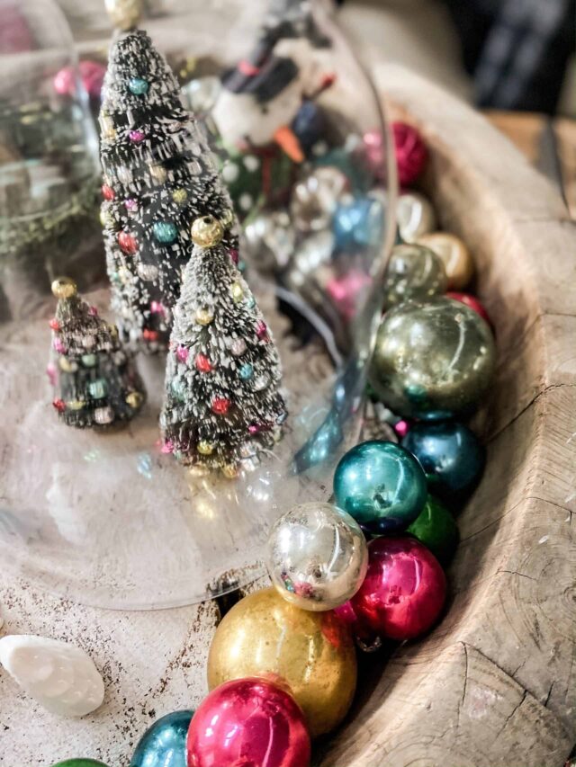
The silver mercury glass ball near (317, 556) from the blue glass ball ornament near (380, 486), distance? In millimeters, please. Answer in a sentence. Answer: The estimated distance from the blue glass ball ornament near (380, 486) to the silver mercury glass ball near (317, 556) is 49 mm.
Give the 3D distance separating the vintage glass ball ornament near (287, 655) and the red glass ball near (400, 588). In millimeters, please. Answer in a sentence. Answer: The distance from the vintage glass ball ornament near (287, 655) to the red glass ball near (400, 588) is 50 mm.
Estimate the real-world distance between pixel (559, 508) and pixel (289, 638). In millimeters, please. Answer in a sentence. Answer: Taking depth into account, pixel (559, 508) and pixel (289, 638) are 113 mm apart.
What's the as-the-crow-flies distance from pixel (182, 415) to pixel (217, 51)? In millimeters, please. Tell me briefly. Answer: Pixel (182, 415) and pixel (217, 51) are 272 mm apart.
